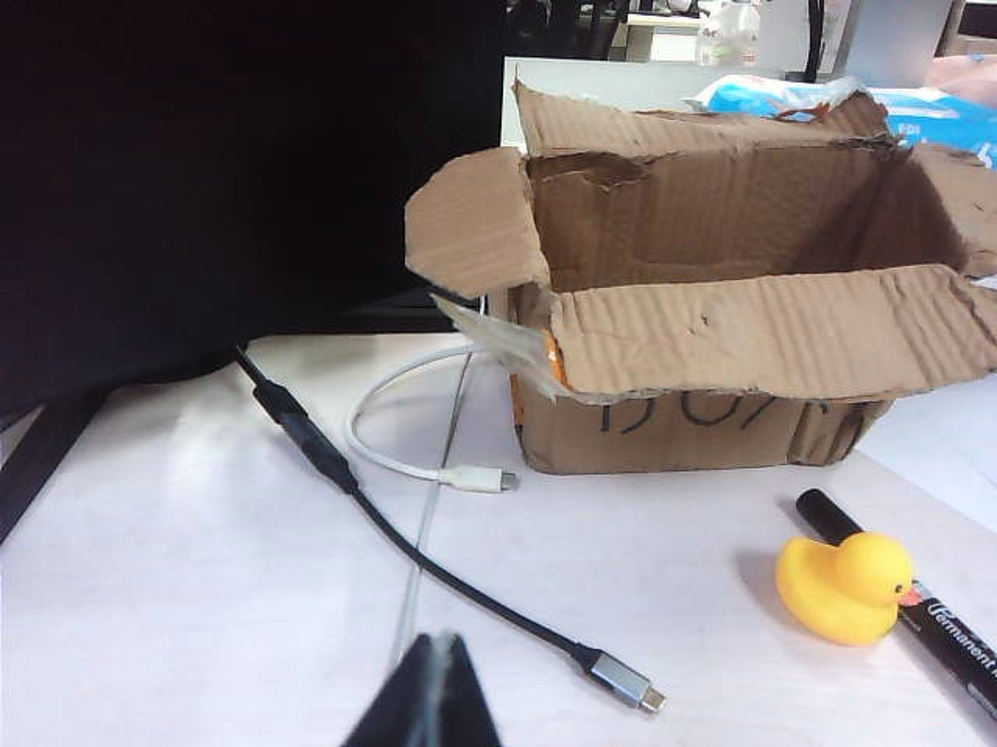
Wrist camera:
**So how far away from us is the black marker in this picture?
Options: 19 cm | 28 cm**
28 cm

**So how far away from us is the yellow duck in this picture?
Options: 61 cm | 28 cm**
28 cm

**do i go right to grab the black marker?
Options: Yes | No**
Yes

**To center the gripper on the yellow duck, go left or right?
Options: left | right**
right

